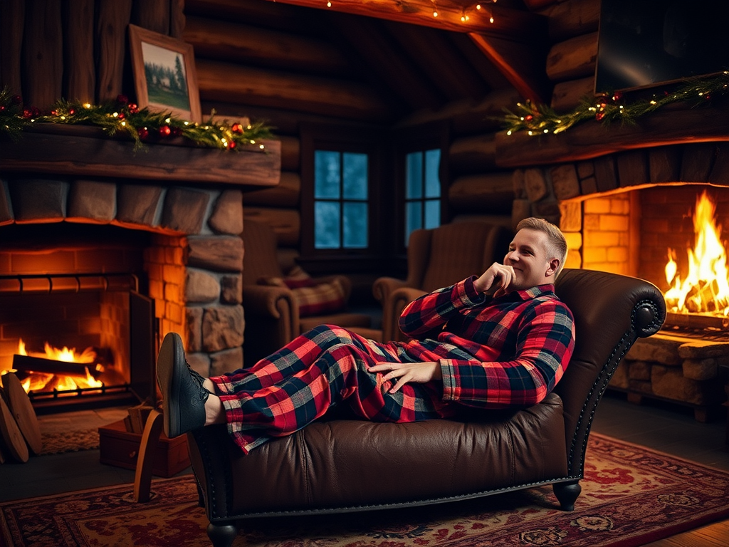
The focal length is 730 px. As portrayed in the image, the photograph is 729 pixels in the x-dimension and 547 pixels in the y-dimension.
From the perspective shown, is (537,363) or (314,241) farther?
(314,241)

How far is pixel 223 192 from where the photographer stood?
13.5ft

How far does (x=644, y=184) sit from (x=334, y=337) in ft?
8.25

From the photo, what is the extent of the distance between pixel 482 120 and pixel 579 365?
3.67 meters

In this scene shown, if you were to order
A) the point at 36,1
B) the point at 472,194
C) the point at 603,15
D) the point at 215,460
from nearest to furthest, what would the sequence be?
1. the point at 215,460
2. the point at 36,1
3. the point at 603,15
4. the point at 472,194

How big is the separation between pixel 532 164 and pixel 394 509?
2.86 metres

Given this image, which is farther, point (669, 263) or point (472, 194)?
point (472, 194)

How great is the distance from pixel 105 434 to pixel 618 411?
9.59ft

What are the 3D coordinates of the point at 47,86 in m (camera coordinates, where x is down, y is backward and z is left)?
(-0.96, -3.73, 1.63)

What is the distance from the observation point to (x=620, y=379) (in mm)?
4625

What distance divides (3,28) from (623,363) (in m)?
4.00

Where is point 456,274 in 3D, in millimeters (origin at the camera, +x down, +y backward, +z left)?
(8, -5297, -673)

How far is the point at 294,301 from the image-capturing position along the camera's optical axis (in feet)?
15.7

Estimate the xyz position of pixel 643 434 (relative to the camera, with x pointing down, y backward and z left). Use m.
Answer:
(0.86, -3.88, -1.49)

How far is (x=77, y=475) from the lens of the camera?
3221 mm

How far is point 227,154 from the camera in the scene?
397 centimetres

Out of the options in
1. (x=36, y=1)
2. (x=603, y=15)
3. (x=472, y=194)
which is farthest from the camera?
(x=472, y=194)

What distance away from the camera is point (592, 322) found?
2.73 m

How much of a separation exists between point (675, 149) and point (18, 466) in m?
3.75

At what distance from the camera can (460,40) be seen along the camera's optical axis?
5695 mm

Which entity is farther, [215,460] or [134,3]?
[134,3]

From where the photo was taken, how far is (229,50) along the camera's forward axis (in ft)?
20.0

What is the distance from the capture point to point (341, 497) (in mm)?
2420
